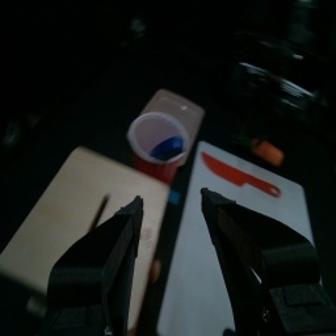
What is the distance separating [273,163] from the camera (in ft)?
1.674

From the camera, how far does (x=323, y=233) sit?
42.9cm

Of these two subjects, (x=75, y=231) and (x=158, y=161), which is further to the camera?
(x=158, y=161)

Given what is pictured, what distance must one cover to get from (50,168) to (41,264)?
0.223 meters

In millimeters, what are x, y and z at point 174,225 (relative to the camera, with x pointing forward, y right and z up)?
(379, 10, -76)

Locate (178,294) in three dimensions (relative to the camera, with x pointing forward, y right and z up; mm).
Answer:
(320, 16, -146)

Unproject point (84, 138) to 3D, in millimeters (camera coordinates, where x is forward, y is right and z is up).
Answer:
(448, -183, 51)

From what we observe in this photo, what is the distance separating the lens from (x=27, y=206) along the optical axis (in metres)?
0.351

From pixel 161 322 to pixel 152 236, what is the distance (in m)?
0.117

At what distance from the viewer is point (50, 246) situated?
221mm

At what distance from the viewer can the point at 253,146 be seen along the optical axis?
515 mm

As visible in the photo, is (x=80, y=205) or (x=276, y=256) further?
(x=80, y=205)

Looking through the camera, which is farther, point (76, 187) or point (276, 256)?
point (76, 187)

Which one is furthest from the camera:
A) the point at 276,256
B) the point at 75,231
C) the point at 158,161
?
the point at 158,161

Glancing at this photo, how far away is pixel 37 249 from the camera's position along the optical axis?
21.7cm

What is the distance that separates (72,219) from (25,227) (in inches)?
1.92

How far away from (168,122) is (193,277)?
206mm

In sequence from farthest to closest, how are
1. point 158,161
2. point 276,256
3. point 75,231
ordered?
point 158,161 → point 75,231 → point 276,256

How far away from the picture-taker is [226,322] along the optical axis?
31.0 centimetres

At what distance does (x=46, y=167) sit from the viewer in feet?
1.303

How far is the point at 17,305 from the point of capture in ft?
0.921

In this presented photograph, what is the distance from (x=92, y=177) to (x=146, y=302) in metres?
0.160

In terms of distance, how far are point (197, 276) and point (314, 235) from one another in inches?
10.59
